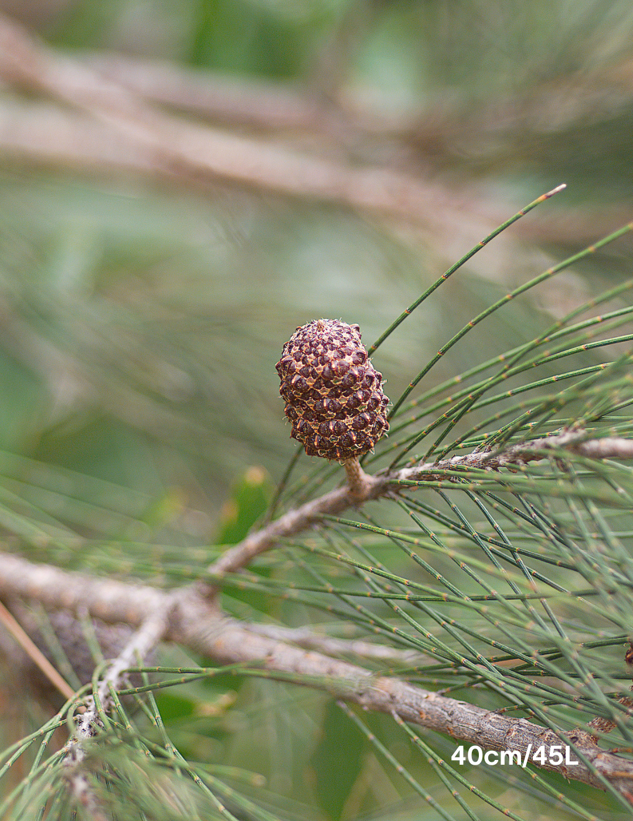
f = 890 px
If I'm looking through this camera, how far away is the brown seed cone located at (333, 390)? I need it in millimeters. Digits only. 143
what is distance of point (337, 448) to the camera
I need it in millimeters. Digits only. 147
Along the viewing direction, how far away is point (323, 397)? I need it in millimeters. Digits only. 144
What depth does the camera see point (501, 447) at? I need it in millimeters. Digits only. 146
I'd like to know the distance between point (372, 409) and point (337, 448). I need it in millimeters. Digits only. 9
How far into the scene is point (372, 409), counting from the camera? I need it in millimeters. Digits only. 148
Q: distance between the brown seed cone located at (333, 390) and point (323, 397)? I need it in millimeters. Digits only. 2
